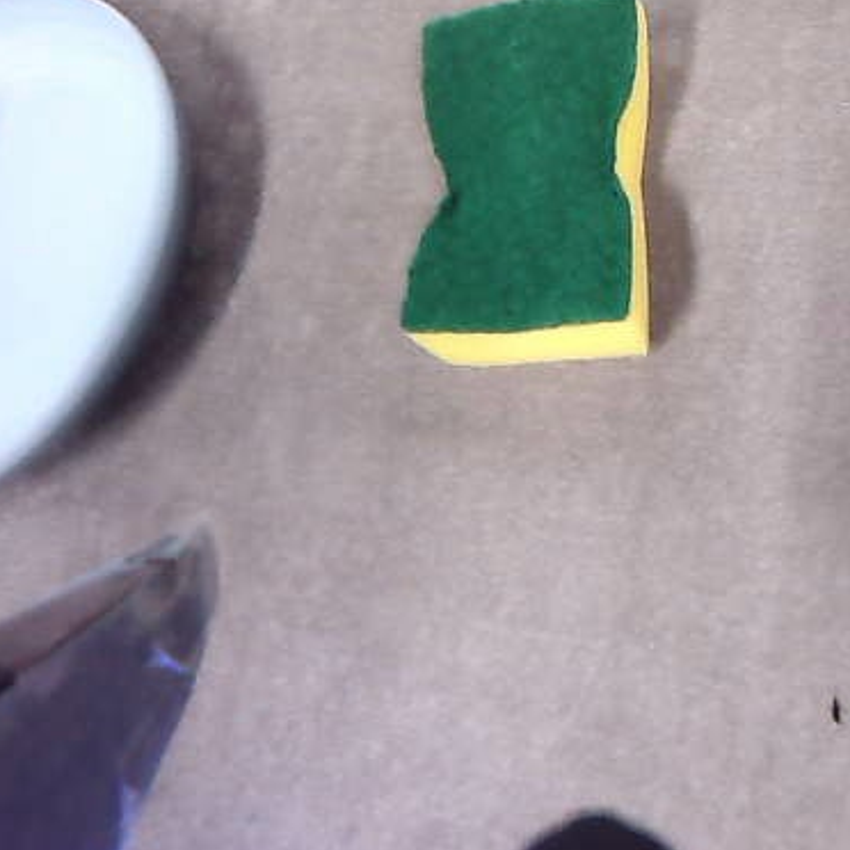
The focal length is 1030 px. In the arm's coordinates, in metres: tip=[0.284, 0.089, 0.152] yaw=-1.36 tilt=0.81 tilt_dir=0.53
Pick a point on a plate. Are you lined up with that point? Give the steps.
Plate: pixel (10, 140)
Where the gripper would land, going straight down: (747, 661)
Offset right in the image ~ -0.266 m
Offset up in the image ~ 0.194 m
Image right, in the arm's axes = (cos(yaw), sin(yaw)) = (cos(-1.36), sin(-1.36)) = (0.209, -0.978)
Image up, in the arm's axes = (-sin(yaw), cos(yaw)) = (0.978, 0.209)
Move = offset right * image right + offset up * image up = -0.266 * (0.209, -0.978) + 0.194 * (0.978, 0.209) = (0.134, 0.301) m
New position = tip + move = (0.284, 0.089) + (0.134, 0.301) = (0.418, 0.390) m
Length of the move = sqrt(0.134**2 + 0.301**2) = 0.329 m
Lined up (within 0.02 m)? 0.329 >= 0.02, so no
